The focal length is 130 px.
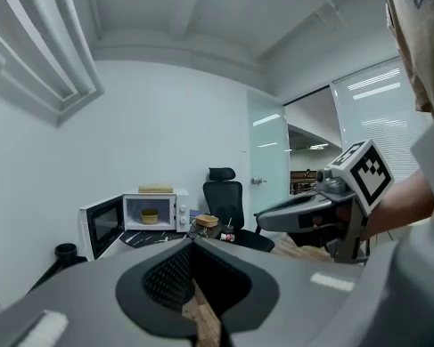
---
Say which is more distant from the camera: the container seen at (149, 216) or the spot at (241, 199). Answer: spot at (241, 199)
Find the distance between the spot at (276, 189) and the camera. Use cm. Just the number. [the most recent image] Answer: 212.0
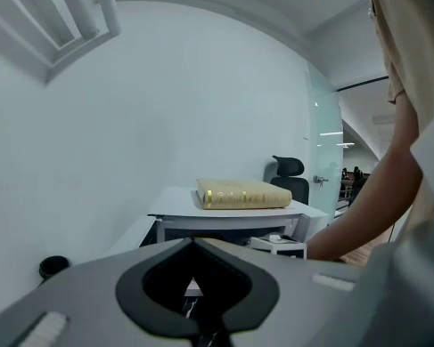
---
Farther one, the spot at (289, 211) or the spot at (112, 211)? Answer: spot at (112, 211)
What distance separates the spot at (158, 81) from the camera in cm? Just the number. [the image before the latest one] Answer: 135.2
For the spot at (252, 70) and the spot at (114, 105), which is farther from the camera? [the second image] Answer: spot at (252, 70)
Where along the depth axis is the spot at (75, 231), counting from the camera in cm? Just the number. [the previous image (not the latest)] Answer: 88.4
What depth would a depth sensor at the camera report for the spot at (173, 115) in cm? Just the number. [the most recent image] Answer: 78.4
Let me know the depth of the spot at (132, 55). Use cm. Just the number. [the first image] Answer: 123.5
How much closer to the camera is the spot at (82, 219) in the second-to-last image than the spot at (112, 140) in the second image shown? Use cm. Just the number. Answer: 32.0
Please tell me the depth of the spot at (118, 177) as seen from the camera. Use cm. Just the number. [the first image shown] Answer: 114.4
